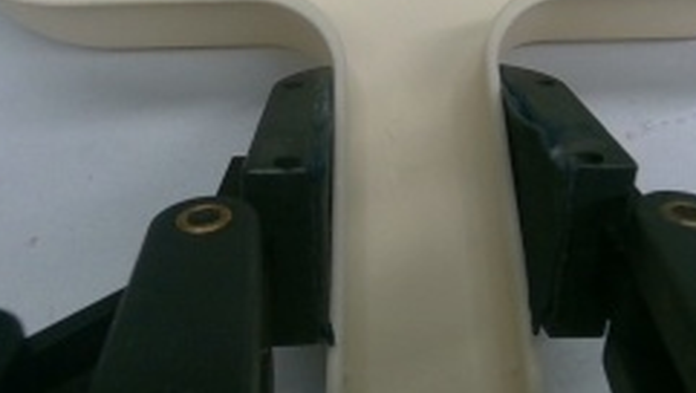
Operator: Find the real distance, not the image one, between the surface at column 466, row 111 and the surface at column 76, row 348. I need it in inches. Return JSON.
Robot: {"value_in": 2.6}
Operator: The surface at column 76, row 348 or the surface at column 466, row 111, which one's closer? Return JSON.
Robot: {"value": "surface at column 76, row 348"}
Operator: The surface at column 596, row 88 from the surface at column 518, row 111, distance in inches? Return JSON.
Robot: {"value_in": 1.2}
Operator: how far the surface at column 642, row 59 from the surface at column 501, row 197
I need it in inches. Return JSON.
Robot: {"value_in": 1.8}
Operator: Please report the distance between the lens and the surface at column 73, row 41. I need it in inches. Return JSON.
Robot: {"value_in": 4.6}
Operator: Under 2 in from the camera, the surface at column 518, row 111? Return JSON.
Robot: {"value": false}
